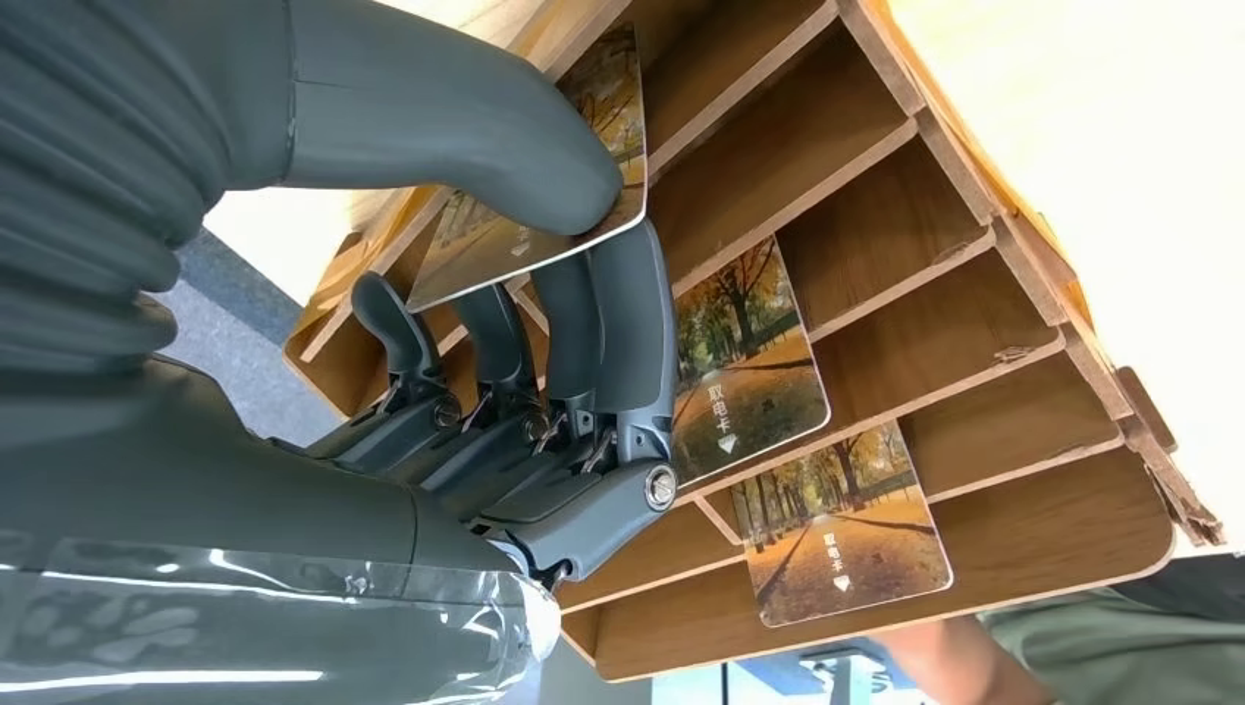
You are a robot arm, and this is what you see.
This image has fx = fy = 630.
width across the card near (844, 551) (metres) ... 0.05
